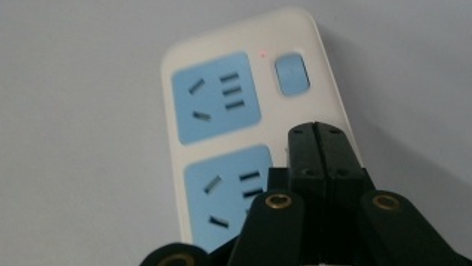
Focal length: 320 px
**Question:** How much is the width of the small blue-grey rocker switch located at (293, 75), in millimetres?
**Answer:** 11 mm

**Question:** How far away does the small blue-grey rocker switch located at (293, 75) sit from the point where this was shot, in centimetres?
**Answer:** 12.7 cm

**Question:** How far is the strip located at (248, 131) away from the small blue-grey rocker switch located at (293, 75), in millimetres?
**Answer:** 28 mm

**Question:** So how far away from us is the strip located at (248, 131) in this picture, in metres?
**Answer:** 0.123 m

